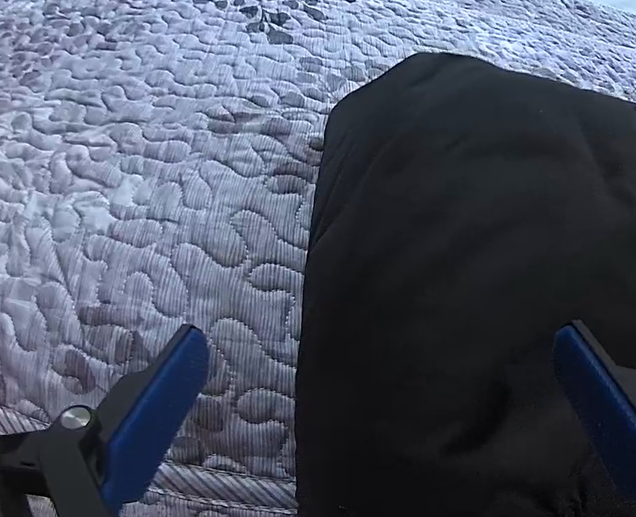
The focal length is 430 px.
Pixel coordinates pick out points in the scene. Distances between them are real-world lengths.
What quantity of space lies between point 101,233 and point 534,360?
0.753 feet

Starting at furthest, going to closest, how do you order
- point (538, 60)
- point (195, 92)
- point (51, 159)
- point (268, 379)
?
point (538, 60), point (195, 92), point (51, 159), point (268, 379)

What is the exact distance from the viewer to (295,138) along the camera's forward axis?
0.940ft

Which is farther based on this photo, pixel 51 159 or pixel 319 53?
pixel 319 53

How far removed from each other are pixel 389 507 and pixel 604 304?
0.11 metres

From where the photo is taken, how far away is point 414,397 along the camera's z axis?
13.1cm

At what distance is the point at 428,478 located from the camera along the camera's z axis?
11.8 cm

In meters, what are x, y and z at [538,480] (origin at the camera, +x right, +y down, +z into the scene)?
(0.067, 0.074, 0.112)

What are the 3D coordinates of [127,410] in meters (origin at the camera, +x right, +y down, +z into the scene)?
(-0.042, 0.034, 0.083)

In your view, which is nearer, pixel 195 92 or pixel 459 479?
pixel 459 479

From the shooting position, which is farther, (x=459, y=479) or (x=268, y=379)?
(x=268, y=379)

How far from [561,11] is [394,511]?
0.67 m

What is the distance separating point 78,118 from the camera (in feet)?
0.93

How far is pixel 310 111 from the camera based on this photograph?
11.95 inches

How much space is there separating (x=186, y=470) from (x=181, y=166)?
18.1 cm

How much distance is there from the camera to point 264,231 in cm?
24.1

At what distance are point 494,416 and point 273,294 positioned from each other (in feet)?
0.43

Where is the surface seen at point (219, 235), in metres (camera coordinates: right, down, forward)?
(-0.055, -0.012, 0.236)

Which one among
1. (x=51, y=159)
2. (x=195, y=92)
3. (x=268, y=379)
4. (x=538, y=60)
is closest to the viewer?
(x=268, y=379)

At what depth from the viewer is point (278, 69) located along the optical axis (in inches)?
13.00

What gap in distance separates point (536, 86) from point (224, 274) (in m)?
0.19

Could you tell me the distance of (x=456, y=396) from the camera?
0.13 meters

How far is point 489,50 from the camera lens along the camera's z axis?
1.278ft
